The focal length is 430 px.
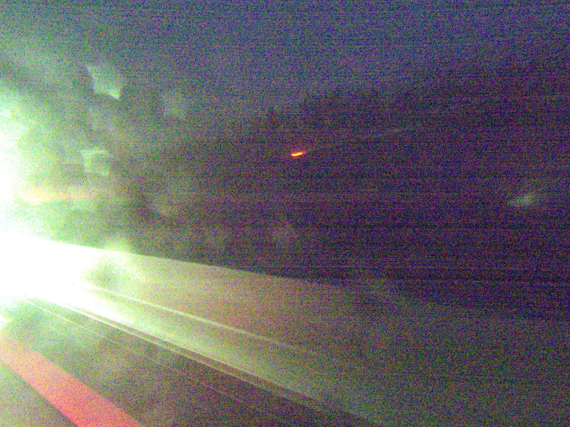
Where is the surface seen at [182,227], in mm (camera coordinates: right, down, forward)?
(-1522, 201, 6491)

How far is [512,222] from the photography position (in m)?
3.53

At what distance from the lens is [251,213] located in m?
5.86

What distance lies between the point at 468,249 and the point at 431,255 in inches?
12.3

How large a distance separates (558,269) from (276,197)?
371 cm

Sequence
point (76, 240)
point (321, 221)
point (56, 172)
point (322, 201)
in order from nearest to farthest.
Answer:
point (321, 221) → point (322, 201) → point (76, 240) → point (56, 172)

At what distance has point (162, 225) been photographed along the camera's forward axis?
22.3 ft

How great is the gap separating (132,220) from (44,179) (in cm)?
4628

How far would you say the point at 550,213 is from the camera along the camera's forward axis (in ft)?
11.4

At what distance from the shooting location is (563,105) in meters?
28.4

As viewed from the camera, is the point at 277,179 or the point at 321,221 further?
the point at 277,179

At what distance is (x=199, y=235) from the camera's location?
5.93 meters

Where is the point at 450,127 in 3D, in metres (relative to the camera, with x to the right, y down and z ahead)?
(12.81, -6.48, 32.39)

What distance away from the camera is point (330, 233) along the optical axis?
15.0 feet

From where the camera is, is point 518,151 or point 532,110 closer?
point 518,151

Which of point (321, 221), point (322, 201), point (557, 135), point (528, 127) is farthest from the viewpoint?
point (528, 127)

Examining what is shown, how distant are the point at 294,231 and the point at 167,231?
2.60 meters

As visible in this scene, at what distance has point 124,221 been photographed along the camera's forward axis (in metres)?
7.76

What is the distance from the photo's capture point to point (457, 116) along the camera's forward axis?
108ft

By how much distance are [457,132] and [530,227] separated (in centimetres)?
2998

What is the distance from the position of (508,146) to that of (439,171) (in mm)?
4320

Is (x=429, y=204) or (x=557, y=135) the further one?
(x=557, y=135)

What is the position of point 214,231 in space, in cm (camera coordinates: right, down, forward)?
(-94, 23, 580)
